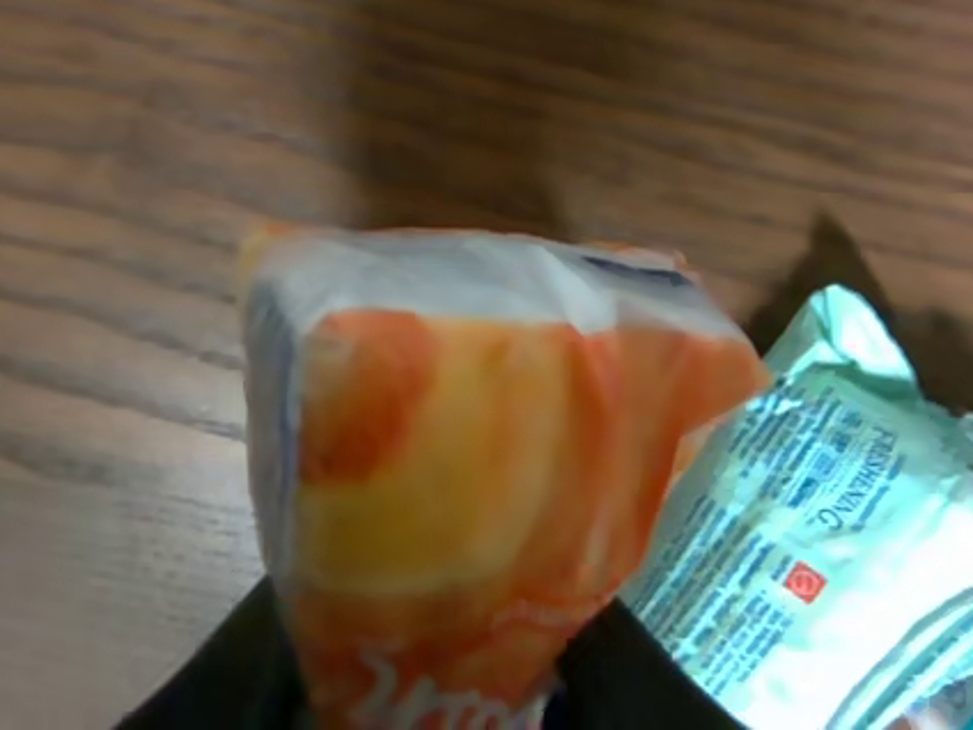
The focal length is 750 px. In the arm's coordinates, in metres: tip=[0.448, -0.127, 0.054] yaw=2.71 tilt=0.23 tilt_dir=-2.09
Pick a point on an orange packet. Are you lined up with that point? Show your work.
Orange packet: pixel (462, 480)
Spot straight below the gripper: (411, 416)
Error right in the picture ~ 0.004 m
Error up in the picture ~ 0.026 m (as if seen from straight overhead; perspective puts the point's pixel below the landing spot)
Picture right, in the arm's axes = (cos(yaw), sin(yaw)) = (cos(2.71), sin(2.71)) = (-0.908, 0.418)
Picture up, in the arm's axes = (-sin(yaw), cos(yaw)) = (-0.418, -0.908)
Move = error right * picture right + error up * picture up = 0.004 * (-0.908, 0.418) + 0.026 * (-0.418, -0.908) = (-0.014, -0.022) m
Target = tip + move = (0.448, -0.127) + (-0.014, -0.022) = (0.434, -0.149) m
Length of the move = sqrt((-0.014)**2 + (-0.022)**2) = 0.026 m
Lined up (within 0.02 m)? 0.026 >= 0.02, so no
